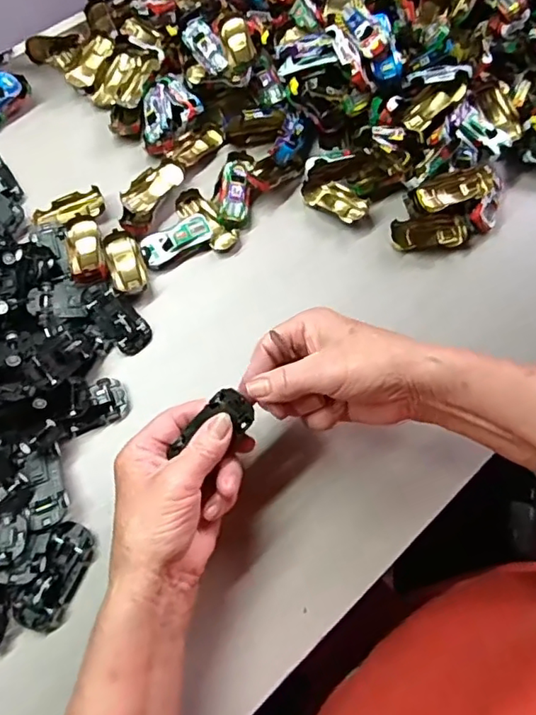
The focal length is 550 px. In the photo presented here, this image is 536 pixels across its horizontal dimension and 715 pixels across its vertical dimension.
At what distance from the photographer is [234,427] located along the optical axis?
1.188 ft

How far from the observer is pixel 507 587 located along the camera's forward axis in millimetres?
363

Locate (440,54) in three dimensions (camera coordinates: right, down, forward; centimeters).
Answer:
(15.5, -27.3, 46.9)

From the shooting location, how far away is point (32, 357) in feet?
1.286

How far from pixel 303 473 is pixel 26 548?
0.632 ft

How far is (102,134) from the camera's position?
0.516 metres

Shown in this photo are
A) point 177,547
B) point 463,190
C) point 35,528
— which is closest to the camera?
point 177,547

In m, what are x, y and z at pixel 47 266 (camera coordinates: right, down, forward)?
(-0.183, -0.076, 0.451)

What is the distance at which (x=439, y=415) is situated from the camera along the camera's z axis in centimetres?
35.2

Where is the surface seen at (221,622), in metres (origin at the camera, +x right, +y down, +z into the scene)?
(-0.031, 0.171, 0.380)

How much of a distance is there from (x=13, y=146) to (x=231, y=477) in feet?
1.259

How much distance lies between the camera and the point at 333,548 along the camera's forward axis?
15.56 inches

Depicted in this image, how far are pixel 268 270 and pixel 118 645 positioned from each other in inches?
11.29

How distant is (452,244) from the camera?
1.555 feet

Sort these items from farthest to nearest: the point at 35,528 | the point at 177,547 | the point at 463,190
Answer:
the point at 463,190 → the point at 35,528 → the point at 177,547

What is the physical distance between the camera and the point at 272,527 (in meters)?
0.404

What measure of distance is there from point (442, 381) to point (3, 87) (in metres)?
0.485

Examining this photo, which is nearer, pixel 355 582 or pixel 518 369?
pixel 518 369

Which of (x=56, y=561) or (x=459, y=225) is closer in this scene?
(x=56, y=561)

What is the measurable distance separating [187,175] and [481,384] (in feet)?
1.033

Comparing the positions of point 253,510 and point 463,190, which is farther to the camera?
point 463,190

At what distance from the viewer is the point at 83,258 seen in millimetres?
461

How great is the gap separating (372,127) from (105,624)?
1.398ft
